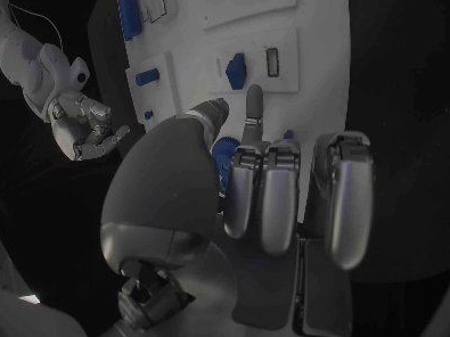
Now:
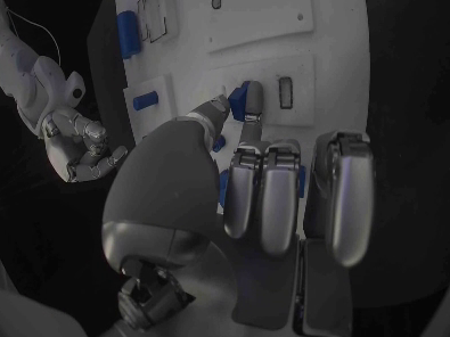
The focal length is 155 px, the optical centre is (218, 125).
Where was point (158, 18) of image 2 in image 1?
[158, 0]
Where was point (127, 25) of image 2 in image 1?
[128, 8]
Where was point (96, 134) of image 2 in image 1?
[101, 113]
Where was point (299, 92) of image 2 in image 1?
[284, 61]
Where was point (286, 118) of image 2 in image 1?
[273, 86]
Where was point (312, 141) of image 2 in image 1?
[299, 107]
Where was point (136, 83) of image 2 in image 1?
[137, 62]
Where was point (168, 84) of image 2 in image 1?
[167, 60]
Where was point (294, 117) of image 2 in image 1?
[280, 84]
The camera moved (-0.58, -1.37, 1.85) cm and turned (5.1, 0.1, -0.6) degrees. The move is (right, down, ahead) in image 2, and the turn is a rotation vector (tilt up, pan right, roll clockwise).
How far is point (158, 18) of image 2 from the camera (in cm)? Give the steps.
Same point in image 1: (158, 0)
Lens distortion: too large to triangulate
Depth by eye ≈ 16.4 cm
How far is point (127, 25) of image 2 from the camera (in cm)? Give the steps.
Same point in image 1: (128, 8)
Lens distortion: too large to triangulate
Depth by eye ≈ 19.8 cm
